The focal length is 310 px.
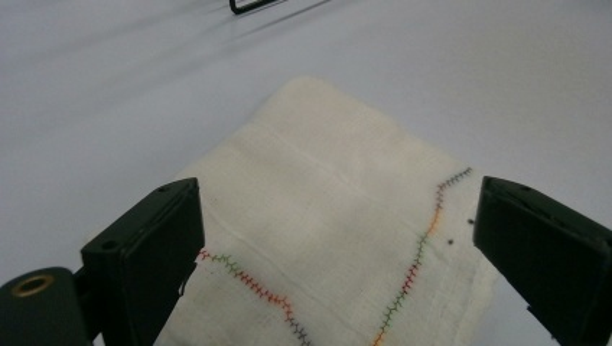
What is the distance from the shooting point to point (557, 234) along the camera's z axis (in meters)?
0.07

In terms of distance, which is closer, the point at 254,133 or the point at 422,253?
the point at 422,253

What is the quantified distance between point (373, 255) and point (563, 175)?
0.420ft

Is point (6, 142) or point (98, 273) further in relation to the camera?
point (6, 142)

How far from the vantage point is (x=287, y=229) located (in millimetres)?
148

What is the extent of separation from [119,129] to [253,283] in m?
0.12

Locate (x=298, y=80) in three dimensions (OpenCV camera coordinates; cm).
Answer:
(-0.6, -6.1, 20.5)

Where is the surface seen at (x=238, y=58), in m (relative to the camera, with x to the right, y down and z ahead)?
(-0.046, -0.078, 0.212)

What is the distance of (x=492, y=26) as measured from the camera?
259 millimetres

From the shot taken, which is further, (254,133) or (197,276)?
(254,133)

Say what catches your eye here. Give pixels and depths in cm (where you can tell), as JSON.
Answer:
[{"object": "rack", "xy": [248, 7]}, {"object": "cloth", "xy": [339, 238], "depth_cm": 14.7}]

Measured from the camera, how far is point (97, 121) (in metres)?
0.17

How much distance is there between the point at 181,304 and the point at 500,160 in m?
0.18

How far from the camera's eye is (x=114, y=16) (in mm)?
226

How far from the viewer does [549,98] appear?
0.21 m

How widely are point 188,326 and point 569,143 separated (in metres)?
0.23

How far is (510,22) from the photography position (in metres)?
0.26

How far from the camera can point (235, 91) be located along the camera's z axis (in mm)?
194
